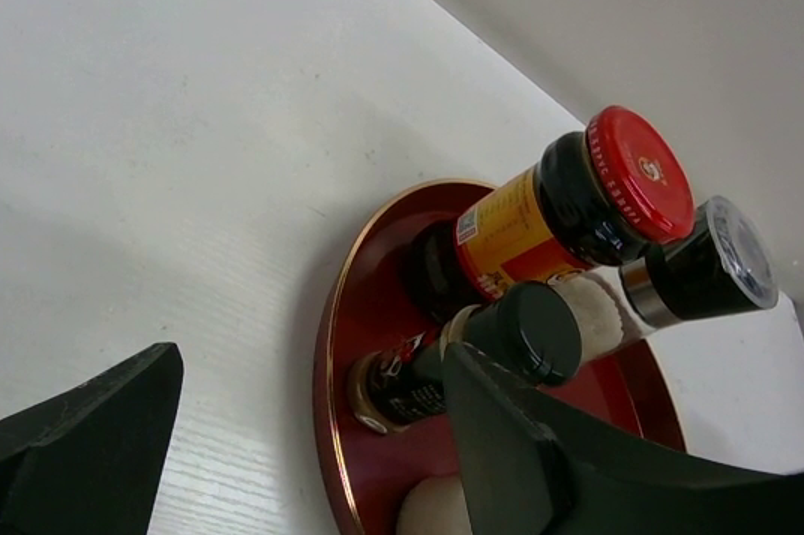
With respect to the fingers, the red-capped bottle located at (x=606, y=192) is located on the right.
Measured along the approach axis, the fingertips are short of the red dish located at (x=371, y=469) by 29 mm.
Lining my fingers up with the small black-capped bottle located at (x=527, y=331) takes a sideways move of 75 mm to the right.
To bring the tool in line with the red dish, nudge it right.
The approach depth from the fingertips to the red-capped bottle located at (x=606, y=192) is about 100 mm.
